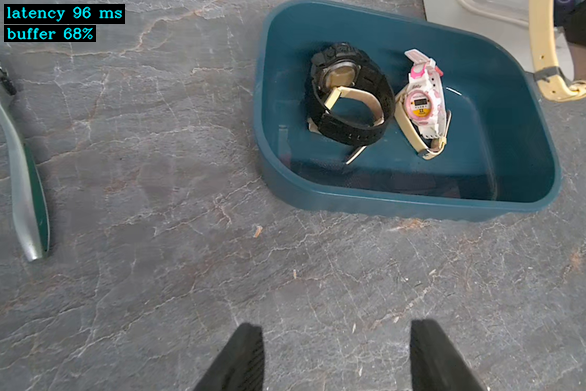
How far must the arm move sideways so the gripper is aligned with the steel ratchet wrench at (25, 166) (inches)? 7.6 left
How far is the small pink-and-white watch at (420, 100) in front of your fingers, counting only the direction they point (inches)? 9.1
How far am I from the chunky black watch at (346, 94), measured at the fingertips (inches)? 9.5
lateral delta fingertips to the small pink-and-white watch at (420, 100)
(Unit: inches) 3.1 right
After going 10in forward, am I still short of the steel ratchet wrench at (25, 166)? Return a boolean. False
